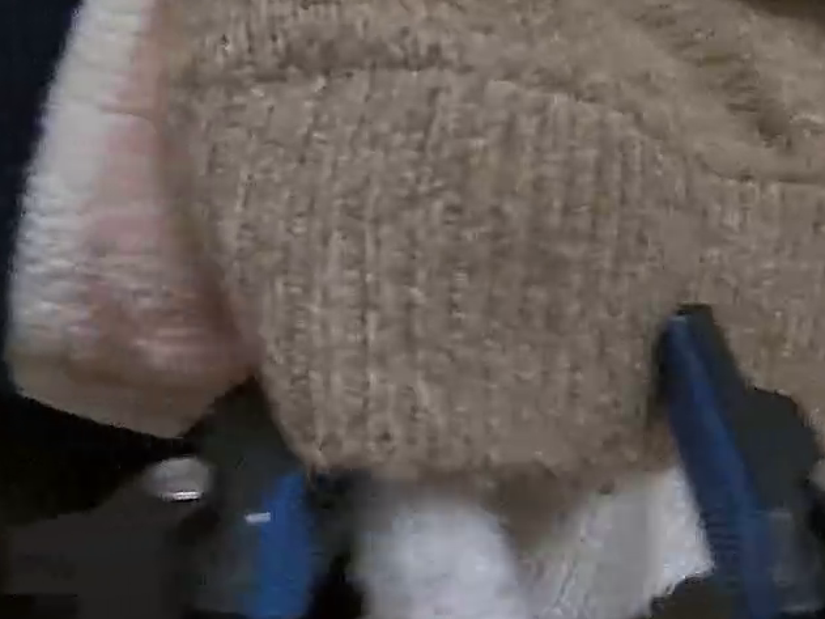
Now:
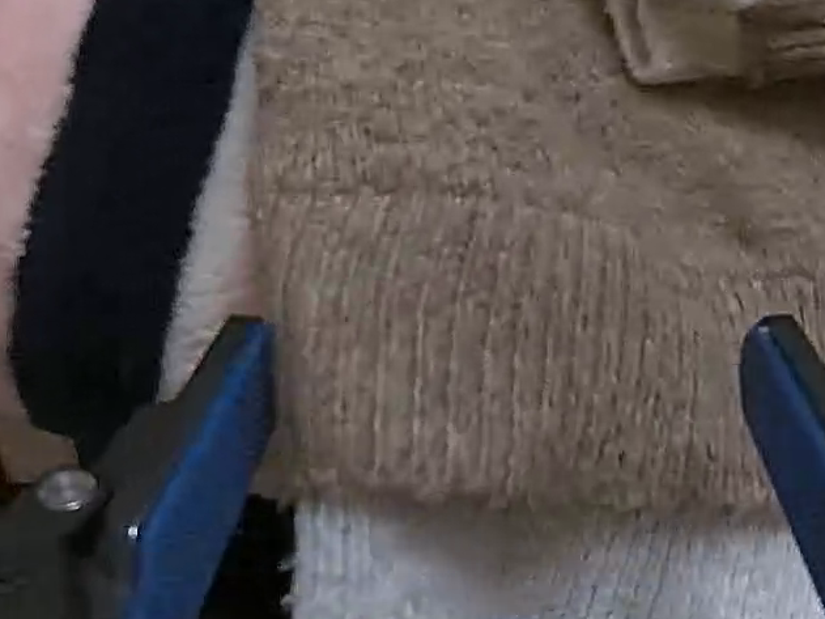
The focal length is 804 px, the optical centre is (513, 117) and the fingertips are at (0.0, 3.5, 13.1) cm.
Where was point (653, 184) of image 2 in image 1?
[656, 59]
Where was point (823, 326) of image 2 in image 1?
out of view
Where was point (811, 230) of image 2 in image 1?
out of view
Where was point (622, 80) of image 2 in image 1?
out of view
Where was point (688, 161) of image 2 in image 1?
[702, 44]
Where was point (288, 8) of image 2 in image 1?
out of view
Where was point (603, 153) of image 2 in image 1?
[594, 19]
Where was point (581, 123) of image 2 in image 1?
out of view
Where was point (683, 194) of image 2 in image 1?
[691, 74]
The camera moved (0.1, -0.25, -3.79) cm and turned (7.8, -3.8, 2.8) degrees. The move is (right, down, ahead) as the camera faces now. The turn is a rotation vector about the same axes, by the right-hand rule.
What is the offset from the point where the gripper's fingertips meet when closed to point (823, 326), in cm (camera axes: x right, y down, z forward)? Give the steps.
Match in image 1: out of view, so can't triangulate
Depth by eye: about 16.7 cm
Right of the camera: about 7.0 cm
Down from the camera: about 4.7 cm
Offset = (right, down, depth) - fingertips = (7.0, 4.7, 16.7) - (0.0, 3.5, 13.1) = (7.0, 1.2, 3.6) cm
Between the fingers? no
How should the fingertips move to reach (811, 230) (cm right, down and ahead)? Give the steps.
Match in image 1: out of view, so can't triangulate
Depth by eye: about 17.9 cm
Right of the camera: about 7.0 cm
Down from the camera: about 2.7 cm
Offset = (right, down, depth) - fingertips = (7.0, 2.7, 17.9) - (0.0, 3.5, 13.1) = (7.0, -0.8, 4.8) cm
Between the fingers? no
